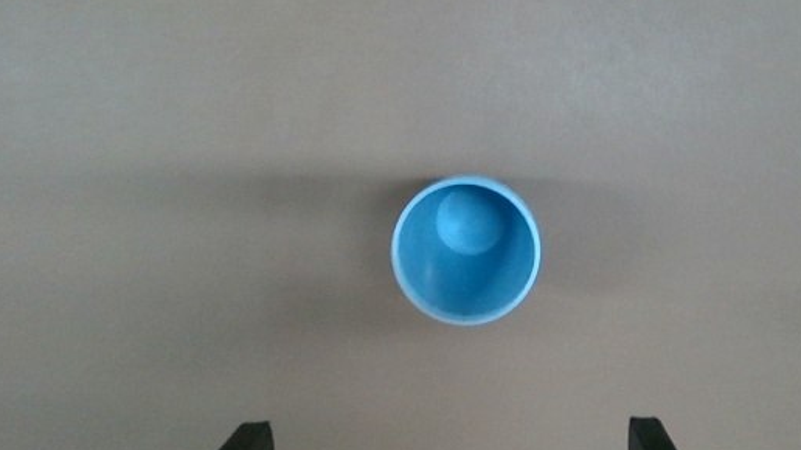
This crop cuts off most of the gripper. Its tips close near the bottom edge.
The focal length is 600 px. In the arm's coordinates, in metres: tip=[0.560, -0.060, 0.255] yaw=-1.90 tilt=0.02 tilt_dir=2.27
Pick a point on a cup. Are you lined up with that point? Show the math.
Cup: at (464, 244)
Where the gripper would land: (476, 251)
Gap right in the picture ≈ -0.008 m
Gap up in the picture ≈ 0.005 m
Picture right, in the arm's axes = (cos(yaw), sin(yaw)) = (cos(-1.90), sin(-1.90)) = (-0.323, -0.946)
Picture up, in the arm's axes = (-sin(yaw), cos(yaw)) = (0.946, -0.323)
Move = gap right × picture right + gap up × picture up = -0.008 × (-0.323, -0.946) + 0.005 × (0.946, -0.323) = (0.007, 0.006) m
Target = tip + move = (0.560, -0.060) + (0.007, 0.006) = (0.567, -0.054) m
Length of the move = √(0.007² + 0.006²) = 0.009 m
Lined up (within 0.02 m)? 0.009 < 0.02, so yes
